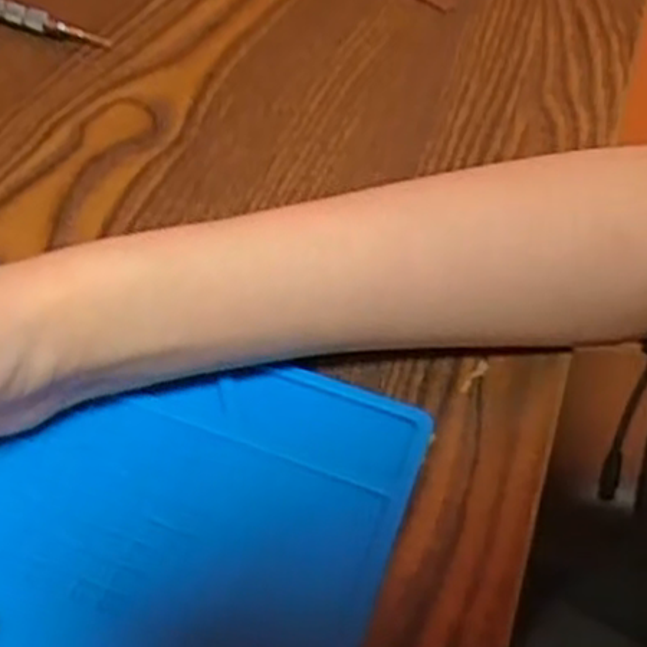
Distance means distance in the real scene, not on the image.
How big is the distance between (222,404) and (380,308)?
0.057m

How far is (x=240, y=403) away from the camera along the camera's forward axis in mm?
323

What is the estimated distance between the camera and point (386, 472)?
0.312 meters

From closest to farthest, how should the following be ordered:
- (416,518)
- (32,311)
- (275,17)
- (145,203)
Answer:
(32,311) < (416,518) < (145,203) < (275,17)

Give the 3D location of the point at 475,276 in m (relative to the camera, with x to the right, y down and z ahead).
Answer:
(0.047, -0.015, 0.323)

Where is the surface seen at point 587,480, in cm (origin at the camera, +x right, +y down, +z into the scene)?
(17.8, 10.6, 71.9)

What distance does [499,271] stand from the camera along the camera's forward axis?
324mm

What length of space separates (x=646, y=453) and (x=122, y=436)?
1.617 ft

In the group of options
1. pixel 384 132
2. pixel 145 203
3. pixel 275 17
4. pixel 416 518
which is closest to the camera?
pixel 416 518

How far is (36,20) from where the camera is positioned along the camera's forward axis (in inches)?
18.06

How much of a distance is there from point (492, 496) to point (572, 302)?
0.069 metres

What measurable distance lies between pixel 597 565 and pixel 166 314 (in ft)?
1.409

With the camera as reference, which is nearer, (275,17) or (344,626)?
(344,626)

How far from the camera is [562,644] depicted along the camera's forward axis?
0.631m

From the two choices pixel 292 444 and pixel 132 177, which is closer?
pixel 292 444

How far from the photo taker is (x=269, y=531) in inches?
11.59

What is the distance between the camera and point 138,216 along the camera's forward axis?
0.383 m

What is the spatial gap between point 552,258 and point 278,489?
0.368ft

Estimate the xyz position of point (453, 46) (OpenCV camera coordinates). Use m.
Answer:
(0.062, -0.132, 0.492)

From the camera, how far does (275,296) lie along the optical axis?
0.985ft

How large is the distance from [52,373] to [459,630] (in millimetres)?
129

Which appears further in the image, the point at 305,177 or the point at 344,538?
the point at 305,177

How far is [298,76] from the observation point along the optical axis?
460 mm
